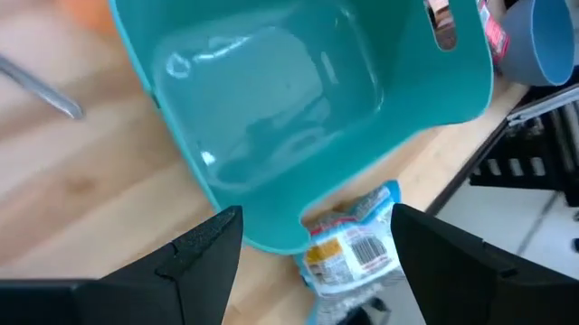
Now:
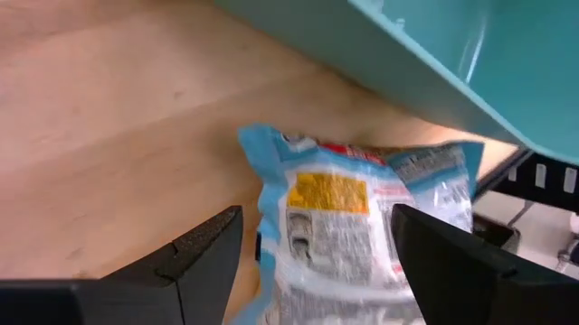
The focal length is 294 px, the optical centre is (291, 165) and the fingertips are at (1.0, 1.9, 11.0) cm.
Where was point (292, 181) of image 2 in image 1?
[305, 253]
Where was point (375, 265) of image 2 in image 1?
[353, 272]
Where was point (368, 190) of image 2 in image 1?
[339, 240]
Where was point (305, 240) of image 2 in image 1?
[320, 273]
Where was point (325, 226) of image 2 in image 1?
[324, 266]
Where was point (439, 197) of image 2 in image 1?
[376, 225]
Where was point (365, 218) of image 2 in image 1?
[342, 253]
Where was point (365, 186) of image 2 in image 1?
[336, 239]
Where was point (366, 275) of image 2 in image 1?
[351, 277]
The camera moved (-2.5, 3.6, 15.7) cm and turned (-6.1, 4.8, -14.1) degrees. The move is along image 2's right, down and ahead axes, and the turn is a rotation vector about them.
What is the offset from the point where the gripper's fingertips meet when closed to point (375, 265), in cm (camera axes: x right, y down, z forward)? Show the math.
Same point in image 1: (353, 272)
Lens distortion: small
With the camera's turn undone = (353, 272) rotated by (6.1, -4.8, 14.1) degrees = (303, 245)
Shift in x = 303 - 375 = -72 px
Pixels from centre = 303 - 291 = 12 px
Depth = (focal length * move right - pixels from centre * move ahead) / shift = (294 * (-2.5) - 12 * 15.7) / (-72) = (-735 - 188.4) / (-72) = -923.4 / (-72) = 12.8 cm
Right of the camera = (x - centre x) * depth / focal length = (375 - 291) * 12.8 / 294 = 3.7 cm
Down from the camera = (y - centre y) * depth / focal length = (265 - 165) * 12.8 / 294 = 4.4 cm
Offset = (right, down, depth) - fingertips = (3.7, 4.4, 12.8) - (1.0, 1.9, 11.0) = (2.7, 2.5, 1.8) cm
Between the fingers? no
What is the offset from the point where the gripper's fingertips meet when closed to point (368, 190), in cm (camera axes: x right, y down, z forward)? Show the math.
Same point in image 1: (339, 240)
Lens distortion: small
With the camera's turn undone = (339, 240) rotated by (6.1, -4.8, 14.1) degrees = (298, 213)
Shift in x = 298 - 368 = -70 px
Pixels from centre = 298 - 291 = 7 px
Depth = (focal length * move right - pixels from centre * move ahead) / shift = (294 * (-2.5) - 7 * 15.7) / (-70) = (-735 - 109.9) / (-70) = -844.9 / (-70) = 12.1 cm
Right of the camera = (x - centre x) * depth / focal length = (368 - 291) * 12.1 / 294 = 3.2 cm
Down from the camera = (y - centre y) * depth / focal length = (190 - 165) * 12.1 / 294 = 1.0 cm
Offset = (right, down, depth) - fingertips = (3.2, 1.0, 12.1) - (1.0, 1.9, 11.0) = (2.2, -0.9, 1.1) cm
Between the fingers? maybe
